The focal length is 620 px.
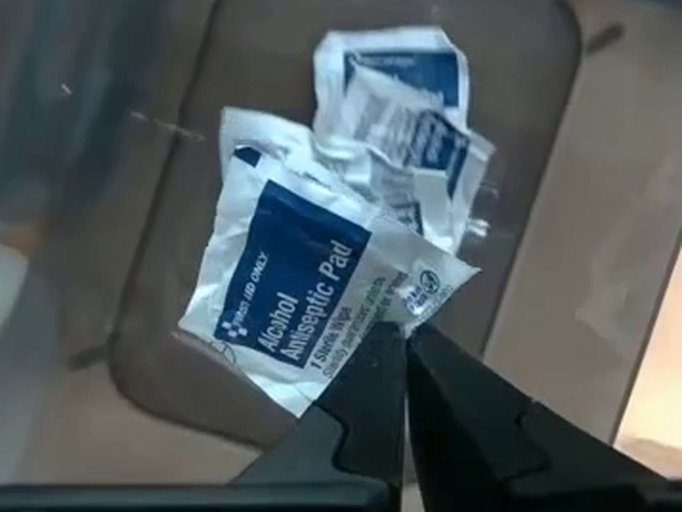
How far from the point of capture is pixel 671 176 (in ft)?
0.68

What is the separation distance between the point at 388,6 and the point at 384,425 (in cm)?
16.9

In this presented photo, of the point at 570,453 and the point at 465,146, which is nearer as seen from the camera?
the point at 570,453

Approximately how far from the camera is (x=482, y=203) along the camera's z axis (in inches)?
8.22

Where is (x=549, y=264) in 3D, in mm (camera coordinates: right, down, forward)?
(70, 3, 210)

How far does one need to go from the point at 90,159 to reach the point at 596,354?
0.596ft

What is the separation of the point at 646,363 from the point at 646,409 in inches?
0.63

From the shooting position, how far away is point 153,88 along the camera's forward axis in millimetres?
208

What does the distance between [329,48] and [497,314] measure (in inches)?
4.05

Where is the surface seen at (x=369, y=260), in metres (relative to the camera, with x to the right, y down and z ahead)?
(0.009, 0.001, 0.191)

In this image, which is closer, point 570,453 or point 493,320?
point 570,453

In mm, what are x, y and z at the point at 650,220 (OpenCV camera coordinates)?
(105, -12, 209)

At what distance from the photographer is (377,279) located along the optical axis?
0.19 m

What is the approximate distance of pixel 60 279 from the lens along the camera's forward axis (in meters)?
0.21

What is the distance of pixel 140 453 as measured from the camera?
21.4 centimetres

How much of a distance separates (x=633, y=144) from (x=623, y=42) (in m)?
0.03

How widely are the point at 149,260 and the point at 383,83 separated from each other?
0.314ft

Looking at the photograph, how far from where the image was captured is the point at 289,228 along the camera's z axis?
7.50 inches

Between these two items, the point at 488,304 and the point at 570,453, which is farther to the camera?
the point at 488,304

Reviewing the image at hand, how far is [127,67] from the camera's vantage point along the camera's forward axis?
208mm

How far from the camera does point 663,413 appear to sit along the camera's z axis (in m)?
0.21
